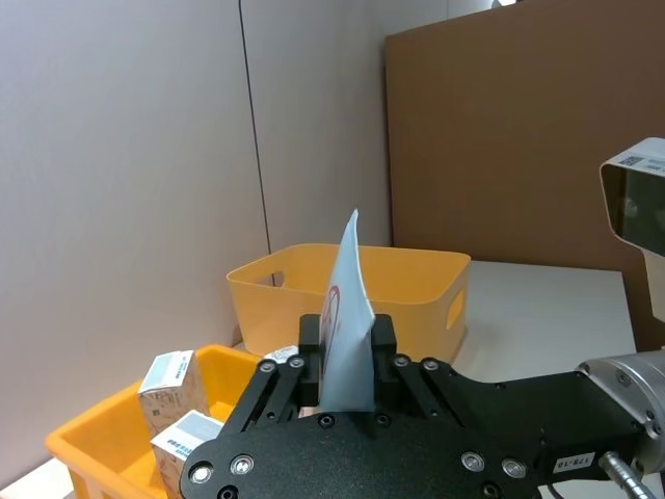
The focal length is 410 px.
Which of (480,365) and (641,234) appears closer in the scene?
(641,234)

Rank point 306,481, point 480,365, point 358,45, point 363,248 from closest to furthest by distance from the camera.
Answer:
point 306,481, point 480,365, point 363,248, point 358,45

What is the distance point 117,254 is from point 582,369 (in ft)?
1.45

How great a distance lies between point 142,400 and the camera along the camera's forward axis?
0.32 meters

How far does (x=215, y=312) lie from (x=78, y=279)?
0.20 m

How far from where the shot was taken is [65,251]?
1.321 ft

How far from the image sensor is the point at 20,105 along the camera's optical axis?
0.36 m

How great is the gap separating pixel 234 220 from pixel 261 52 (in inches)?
10.26

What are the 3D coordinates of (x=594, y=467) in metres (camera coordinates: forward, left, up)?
(0.188, -0.122, -0.100)

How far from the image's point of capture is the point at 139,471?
1.234 ft

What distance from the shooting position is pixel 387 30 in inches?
37.54

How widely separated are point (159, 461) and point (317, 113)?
629 millimetres

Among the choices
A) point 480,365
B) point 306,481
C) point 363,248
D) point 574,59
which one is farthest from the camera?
point 574,59

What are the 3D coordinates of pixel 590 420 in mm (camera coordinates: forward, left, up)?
(190, -122, -79)

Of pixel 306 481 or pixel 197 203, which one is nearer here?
pixel 306 481

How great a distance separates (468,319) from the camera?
0.65m

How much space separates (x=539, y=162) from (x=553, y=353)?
427 mm

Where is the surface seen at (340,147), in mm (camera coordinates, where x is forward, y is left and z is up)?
(827, -18, 211)

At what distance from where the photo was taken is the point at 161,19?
1.553 feet

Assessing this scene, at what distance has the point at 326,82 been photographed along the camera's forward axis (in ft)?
2.51

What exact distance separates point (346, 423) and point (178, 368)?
0.847 ft

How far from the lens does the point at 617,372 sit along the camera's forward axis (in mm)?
207

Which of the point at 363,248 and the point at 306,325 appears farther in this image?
the point at 363,248
